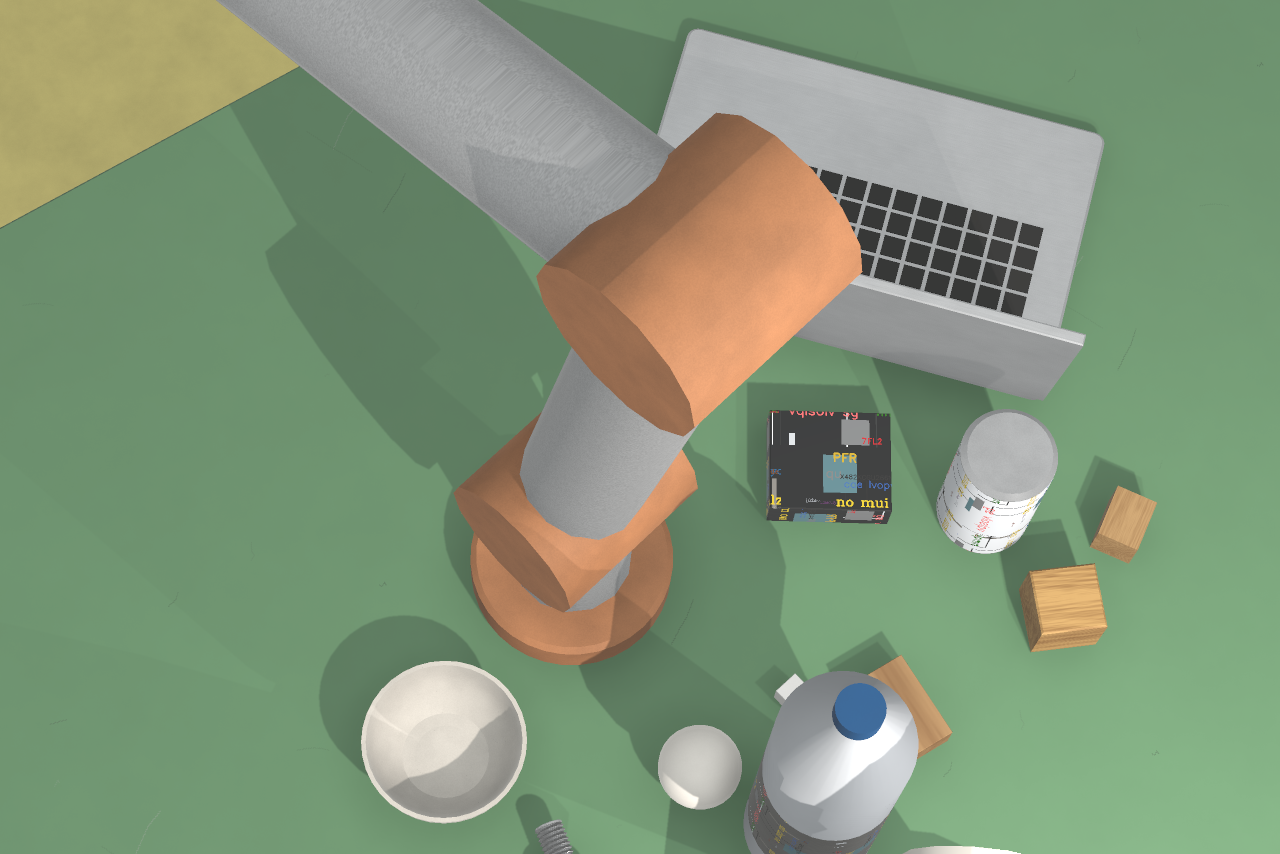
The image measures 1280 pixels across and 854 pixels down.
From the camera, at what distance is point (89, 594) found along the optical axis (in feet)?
6.339

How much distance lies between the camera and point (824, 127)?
2.068 m

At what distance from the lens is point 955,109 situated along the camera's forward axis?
207.8 centimetres

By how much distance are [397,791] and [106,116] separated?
4.012 ft

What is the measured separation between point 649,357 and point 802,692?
1.444 feet

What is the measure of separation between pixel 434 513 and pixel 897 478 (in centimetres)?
33.0

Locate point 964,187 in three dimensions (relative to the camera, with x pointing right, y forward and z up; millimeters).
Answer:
(239, 2056, 176)

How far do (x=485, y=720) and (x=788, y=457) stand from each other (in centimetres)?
28.1

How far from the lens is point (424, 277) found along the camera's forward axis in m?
2.026

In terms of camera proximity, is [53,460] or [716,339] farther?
[53,460]

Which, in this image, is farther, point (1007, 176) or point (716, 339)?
point (1007, 176)

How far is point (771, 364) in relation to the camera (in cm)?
201.3

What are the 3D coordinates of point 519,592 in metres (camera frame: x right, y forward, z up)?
(-0.082, 1.909, -0.113)

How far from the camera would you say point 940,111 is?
207.7 cm

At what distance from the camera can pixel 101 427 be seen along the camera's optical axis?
1975mm

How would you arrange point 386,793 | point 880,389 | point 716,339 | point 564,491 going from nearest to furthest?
1. point 716,339
2. point 564,491
3. point 386,793
4. point 880,389

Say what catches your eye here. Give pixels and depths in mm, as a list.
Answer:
- can [996,481]: 1859 mm
- bowl [444,741]: 1902 mm

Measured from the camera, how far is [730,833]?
6.208ft
